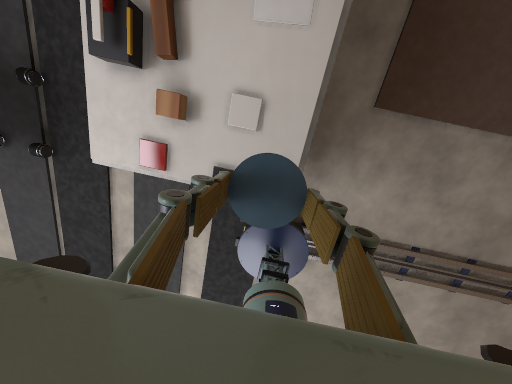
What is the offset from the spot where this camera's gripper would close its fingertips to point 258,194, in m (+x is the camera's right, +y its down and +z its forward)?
(-0.008, -0.005, 0.015)

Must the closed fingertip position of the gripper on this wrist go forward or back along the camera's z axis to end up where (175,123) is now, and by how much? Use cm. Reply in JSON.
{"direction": "forward", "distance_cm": 27.4}

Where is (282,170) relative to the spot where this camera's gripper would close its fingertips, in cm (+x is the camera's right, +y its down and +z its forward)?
(1.8, -3.2, 0.5)

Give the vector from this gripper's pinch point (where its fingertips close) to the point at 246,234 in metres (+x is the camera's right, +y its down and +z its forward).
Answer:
(-0.075, 0.278, 1.063)

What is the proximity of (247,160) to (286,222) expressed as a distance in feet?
0.282

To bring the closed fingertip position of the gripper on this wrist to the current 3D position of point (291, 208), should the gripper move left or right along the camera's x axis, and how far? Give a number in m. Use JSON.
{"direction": "right", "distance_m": 0.030}

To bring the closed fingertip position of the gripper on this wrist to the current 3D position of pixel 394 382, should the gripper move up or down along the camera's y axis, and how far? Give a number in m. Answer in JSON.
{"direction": "down", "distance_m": 0.016}

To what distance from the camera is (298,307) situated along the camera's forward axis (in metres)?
0.770

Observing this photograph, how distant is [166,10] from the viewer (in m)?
0.378

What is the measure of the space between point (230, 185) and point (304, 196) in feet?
0.278

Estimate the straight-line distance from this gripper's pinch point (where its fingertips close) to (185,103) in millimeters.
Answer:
376

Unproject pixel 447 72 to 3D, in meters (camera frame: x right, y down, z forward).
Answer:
(1.128, -0.704, 1.106)

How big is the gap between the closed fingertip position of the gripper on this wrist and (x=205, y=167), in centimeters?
34.3

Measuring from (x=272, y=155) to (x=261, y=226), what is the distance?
0.280 feet

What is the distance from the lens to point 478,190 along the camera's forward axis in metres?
1.316

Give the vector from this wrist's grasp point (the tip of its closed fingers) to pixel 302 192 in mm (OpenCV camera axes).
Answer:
(41, -8, 11)

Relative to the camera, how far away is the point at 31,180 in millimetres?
1527

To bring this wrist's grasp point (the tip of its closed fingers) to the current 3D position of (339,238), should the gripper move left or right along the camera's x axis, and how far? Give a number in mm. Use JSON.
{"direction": "right", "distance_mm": 51}

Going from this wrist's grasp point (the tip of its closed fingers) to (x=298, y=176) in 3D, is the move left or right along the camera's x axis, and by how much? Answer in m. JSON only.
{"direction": "right", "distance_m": 0.036}

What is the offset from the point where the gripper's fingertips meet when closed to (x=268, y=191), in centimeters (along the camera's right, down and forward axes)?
(0.3, -0.9, 1.3)
